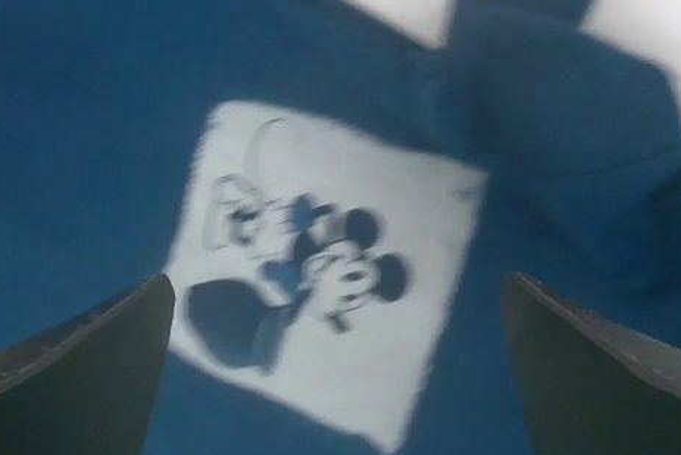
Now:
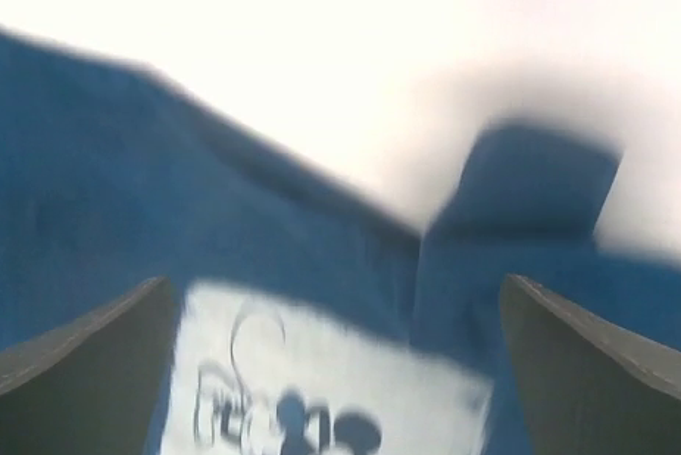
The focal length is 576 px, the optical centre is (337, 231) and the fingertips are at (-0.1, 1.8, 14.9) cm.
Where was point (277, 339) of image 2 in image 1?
[293, 148]
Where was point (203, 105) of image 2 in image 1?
out of view
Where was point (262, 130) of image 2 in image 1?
out of view
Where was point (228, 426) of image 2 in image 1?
[238, 231]
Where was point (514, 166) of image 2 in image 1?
out of view
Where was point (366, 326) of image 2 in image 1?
[378, 133]
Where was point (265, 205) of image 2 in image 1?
[293, 28]
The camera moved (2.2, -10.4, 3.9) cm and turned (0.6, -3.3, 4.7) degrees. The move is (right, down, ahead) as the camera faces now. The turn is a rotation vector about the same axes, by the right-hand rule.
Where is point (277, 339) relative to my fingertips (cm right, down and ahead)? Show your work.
Match in image 1: (293, 148)
Lens distortion: small
Corrected for the turn = (293, 148) rotated by (-0.6, 3.3, -4.7) degrees = (320, 157)
Disparity in y = 157 - 339 = -182 px
Pixels from centre = 157 - 231 = -74 px
Depth = (focal length * move down - pixels from centre * move ahead) / disparity = (576 * (-10.4) - (-74) * 3.9) / (-182) = (-5990.4 - (-288.6)) / (-182) = -5701.8 / (-182) = 31.3 cm
Right of the camera = (x - centre x) * depth / focal length = (277 - 337) * 31.3 / 576 = -3.3 cm
Down from the camera = (y - centre y) * depth / focal length = (339 - 231) * 31.3 / 576 = 5.9 cm
Offset = (right, down, depth) - fingertips = (-3.3, 5.9, 31.3) - (-0.1, 1.8, 14.9) = (-3.2, 4.1, 16.4) cm
Would the fingertips close on that exact spot? no
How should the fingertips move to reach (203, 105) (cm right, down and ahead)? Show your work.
Match in image 1: out of view, so can't triangulate
Depth by eye: about 32.1 cm
Right of the camera = (x - centre x) * depth / focal length = (203 - 337) * 32.1 / 576 = -7.5 cm
Down from the camera = (y - centre y) * depth / focal length = (105 - 231) * 32.1 / 576 = -7.0 cm
Offset = (right, down, depth) - fingertips = (-7.5, -7.0, 32.1) - (-0.1, 1.8, 14.9) = (-7.4, -8.8, 17.2) cm
Would the fingertips close on that exact spot? no
